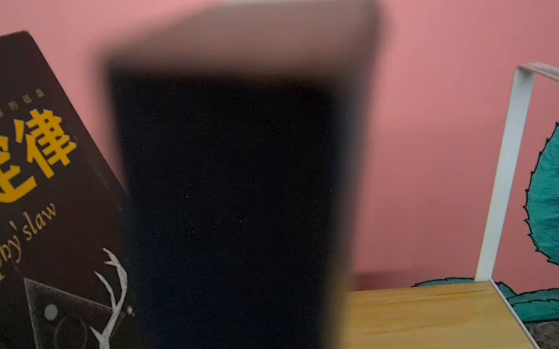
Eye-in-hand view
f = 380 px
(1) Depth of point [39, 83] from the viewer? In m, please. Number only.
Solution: 0.183
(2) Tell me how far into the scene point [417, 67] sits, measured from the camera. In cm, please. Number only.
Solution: 39.3
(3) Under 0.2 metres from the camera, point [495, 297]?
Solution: no
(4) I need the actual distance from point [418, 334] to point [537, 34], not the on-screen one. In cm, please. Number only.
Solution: 30.4
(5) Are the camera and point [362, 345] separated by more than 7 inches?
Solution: yes
